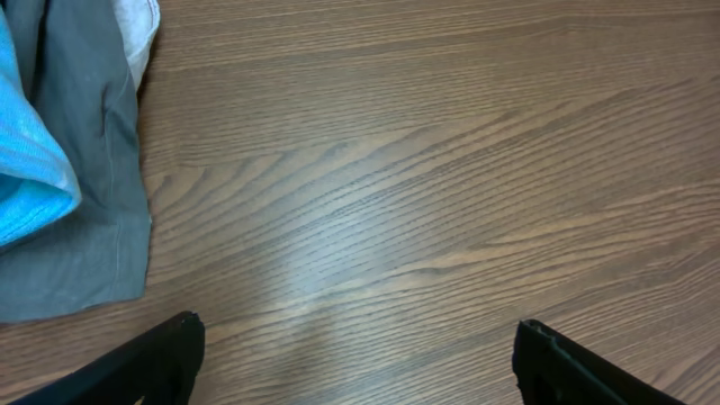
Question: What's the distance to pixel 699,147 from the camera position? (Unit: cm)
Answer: 42.0

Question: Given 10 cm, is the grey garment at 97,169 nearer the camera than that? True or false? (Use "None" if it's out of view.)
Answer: False.

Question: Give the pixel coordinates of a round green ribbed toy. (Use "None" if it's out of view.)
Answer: None

